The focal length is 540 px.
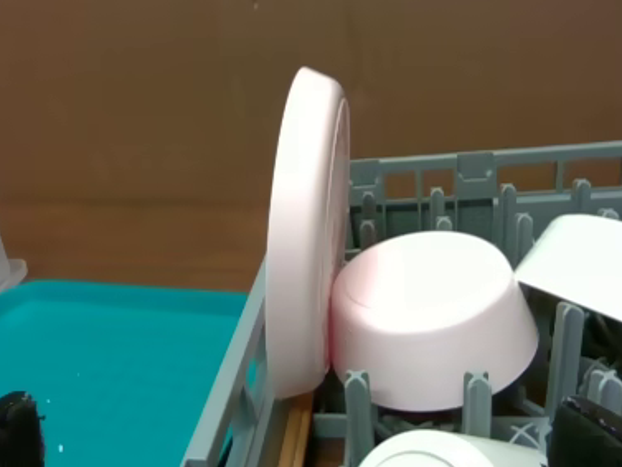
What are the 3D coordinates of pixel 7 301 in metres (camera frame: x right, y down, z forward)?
(-0.288, 0.064, 0.496)

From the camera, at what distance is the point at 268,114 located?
0.62 meters

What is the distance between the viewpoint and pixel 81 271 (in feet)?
1.83

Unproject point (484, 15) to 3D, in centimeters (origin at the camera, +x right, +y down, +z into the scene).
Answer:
(16.5, -20.9, 51.3)

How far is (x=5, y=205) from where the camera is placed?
2.574 ft

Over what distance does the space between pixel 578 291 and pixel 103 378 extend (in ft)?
1.05

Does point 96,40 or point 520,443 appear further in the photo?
point 96,40

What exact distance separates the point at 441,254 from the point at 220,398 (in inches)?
6.32

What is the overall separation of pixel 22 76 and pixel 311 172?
624 millimetres

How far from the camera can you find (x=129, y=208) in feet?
2.32

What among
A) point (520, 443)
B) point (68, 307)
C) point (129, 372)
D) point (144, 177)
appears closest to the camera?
point (520, 443)

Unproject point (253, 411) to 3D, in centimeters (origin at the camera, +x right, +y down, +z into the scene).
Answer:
(-2.7, 8.4, 25.2)

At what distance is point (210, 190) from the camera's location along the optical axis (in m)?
0.68

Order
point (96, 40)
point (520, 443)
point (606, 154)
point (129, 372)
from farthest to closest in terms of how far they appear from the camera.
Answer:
1. point (96, 40)
2. point (606, 154)
3. point (129, 372)
4. point (520, 443)

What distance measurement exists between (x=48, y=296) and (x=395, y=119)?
0.40m

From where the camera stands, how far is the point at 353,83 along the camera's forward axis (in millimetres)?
573

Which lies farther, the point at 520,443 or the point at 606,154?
the point at 606,154

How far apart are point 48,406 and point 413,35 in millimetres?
461

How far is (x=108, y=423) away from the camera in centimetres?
35.0

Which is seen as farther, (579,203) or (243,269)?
(243,269)

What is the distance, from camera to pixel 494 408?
0.31 m

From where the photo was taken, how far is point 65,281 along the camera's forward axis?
0.50 m

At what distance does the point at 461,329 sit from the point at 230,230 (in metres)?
0.39
